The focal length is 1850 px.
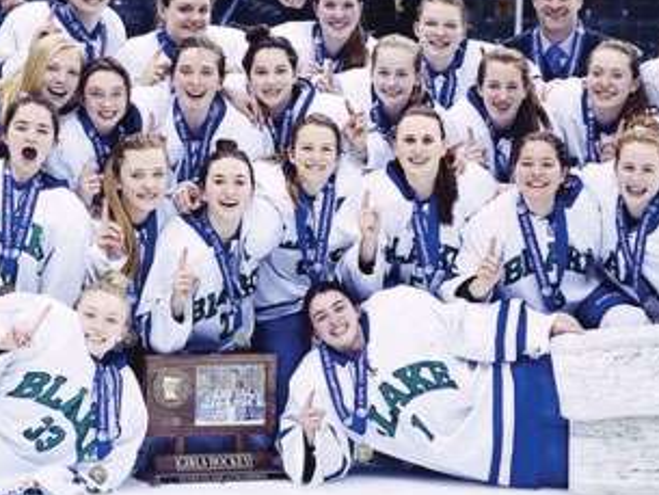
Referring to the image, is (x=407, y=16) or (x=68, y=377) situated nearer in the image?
(x=68, y=377)

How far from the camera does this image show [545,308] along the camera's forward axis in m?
4.58

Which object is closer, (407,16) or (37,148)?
(37,148)

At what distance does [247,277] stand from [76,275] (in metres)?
0.42

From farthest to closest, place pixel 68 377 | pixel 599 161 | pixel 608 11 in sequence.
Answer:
pixel 608 11, pixel 599 161, pixel 68 377

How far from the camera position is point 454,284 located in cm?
446

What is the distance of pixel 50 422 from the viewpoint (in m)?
4.06

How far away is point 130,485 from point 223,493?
0.23 metres

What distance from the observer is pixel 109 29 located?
5.46m

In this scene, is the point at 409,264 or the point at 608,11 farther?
the point at 608,11

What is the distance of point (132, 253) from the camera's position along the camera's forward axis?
174 inches

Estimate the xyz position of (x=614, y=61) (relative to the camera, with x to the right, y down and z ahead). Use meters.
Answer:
(0.74, -0.48, 4.84)

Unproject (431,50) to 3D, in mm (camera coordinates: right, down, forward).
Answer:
(288, -558, 5242)

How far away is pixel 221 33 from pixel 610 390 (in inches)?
72.6

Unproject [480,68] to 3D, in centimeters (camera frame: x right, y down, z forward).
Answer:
(40, -48, 491)

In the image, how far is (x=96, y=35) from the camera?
212 inches

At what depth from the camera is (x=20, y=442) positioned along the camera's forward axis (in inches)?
161

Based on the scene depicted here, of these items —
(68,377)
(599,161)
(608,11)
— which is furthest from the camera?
(608,11)

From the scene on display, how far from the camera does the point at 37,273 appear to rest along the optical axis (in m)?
4.44

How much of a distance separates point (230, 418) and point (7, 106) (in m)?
0.93

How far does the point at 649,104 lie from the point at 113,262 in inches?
60.5

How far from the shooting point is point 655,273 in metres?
4.52

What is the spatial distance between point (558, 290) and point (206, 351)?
878 mm
